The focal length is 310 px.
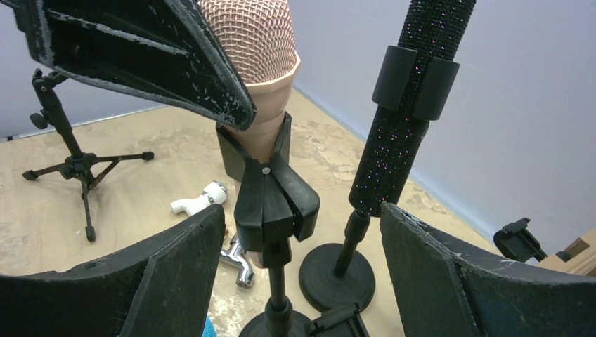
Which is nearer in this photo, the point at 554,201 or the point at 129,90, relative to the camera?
the point at 129,90

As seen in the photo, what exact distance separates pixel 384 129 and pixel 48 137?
673mm

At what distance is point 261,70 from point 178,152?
528 mm

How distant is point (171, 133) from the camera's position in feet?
2.110

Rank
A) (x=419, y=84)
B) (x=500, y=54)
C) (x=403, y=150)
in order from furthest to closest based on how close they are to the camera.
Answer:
(x=500, y=54) > (x=403, y=150) > (x=419, y=84)

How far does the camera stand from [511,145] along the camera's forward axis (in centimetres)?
47.8

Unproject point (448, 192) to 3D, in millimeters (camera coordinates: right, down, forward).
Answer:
(286, 39, 599)

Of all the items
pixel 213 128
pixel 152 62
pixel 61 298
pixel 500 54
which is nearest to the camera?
pixel 61 298

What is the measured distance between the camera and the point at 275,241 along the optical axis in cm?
14.7

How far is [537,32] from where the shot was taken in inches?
15.97

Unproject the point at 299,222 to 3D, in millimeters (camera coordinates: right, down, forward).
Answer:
(-2, 23, 141)

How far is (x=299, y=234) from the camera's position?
145mm

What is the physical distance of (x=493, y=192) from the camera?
52.7 cm

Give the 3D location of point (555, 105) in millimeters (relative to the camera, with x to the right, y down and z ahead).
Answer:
(347, -92, 415)

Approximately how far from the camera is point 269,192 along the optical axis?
0.472 feet

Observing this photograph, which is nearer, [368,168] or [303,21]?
[368,168]

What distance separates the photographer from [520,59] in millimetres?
430

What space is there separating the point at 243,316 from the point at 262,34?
364 mm

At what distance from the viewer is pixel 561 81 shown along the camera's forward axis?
402mm

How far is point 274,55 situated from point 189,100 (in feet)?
0.134

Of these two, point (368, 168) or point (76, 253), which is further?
point (76, 253)

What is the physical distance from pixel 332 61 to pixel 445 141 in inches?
13.40

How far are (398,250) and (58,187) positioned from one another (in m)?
0.591
